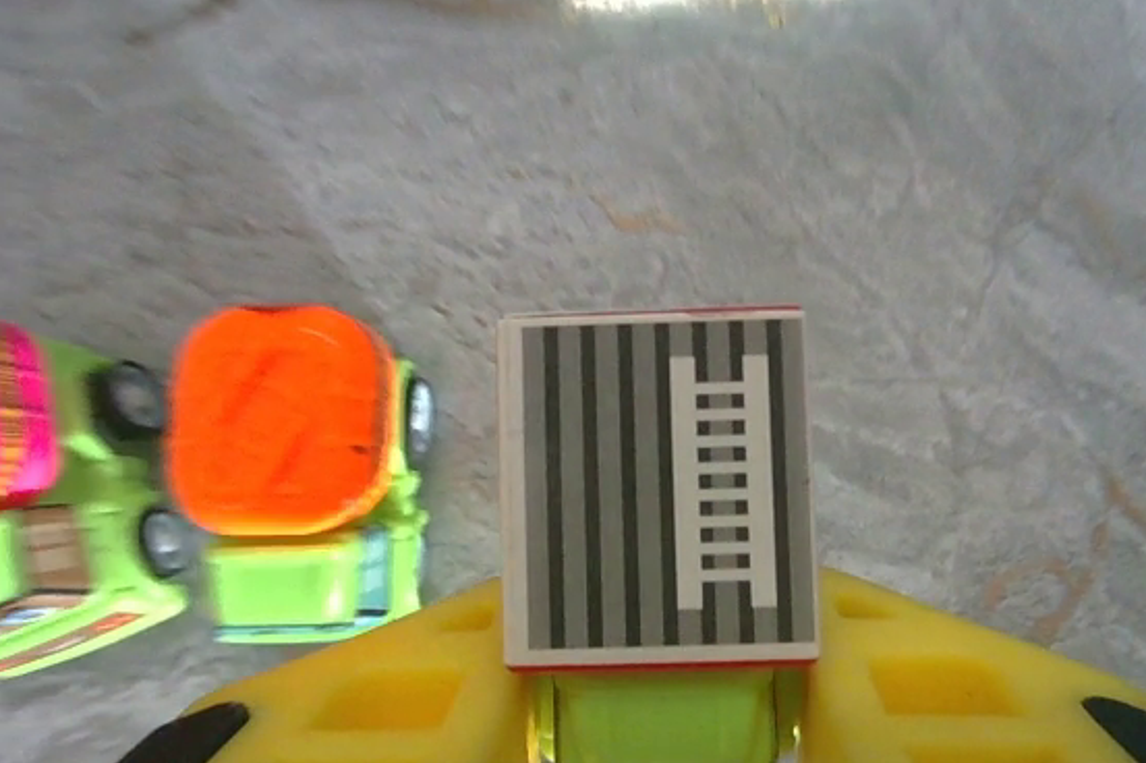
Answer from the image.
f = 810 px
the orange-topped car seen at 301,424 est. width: 3.6 cm
